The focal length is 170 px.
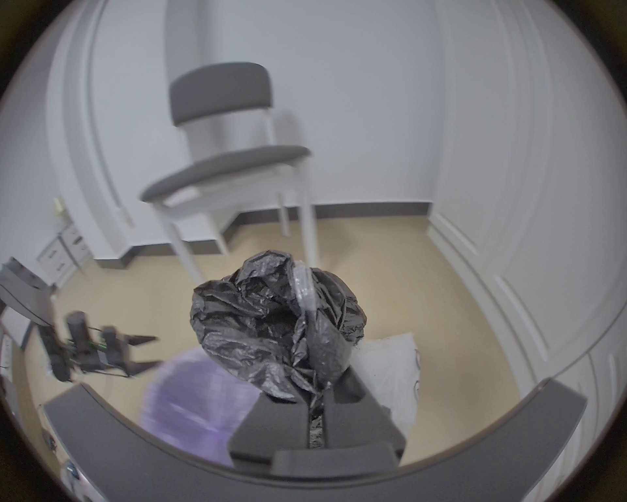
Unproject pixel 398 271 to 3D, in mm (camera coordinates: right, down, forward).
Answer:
(328, 77, 602)

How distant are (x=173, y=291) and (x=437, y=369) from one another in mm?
991

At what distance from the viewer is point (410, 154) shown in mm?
721

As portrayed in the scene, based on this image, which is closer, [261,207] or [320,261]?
[320,261]

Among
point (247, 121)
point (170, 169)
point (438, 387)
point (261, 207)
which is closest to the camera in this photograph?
point (438, 387)

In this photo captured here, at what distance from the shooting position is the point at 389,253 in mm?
685

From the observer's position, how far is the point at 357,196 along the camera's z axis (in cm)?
88.6

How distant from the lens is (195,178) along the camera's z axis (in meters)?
0.259

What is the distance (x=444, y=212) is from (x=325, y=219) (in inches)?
24.27

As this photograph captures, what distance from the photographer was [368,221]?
0.914 m

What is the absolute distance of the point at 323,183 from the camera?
2.794 ft

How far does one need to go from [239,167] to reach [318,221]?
27.39 inches

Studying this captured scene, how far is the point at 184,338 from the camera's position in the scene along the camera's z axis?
441 mm

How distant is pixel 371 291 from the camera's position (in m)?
0.548

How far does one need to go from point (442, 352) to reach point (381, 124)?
928 millimetres

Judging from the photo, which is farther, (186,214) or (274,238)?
(274,238)

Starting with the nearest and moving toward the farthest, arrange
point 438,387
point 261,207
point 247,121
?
point 438,387
point 247,121
point 261,207

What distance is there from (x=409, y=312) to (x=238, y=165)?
591 millimetres

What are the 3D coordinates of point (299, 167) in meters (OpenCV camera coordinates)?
(-0.029, -0.188, 0.353)

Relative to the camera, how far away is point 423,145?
68.2 cm

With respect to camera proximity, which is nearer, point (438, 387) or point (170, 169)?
point (438, 387)

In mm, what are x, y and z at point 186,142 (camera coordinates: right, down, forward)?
(-474, -409, 470)

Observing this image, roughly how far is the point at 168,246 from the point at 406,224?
1353mm
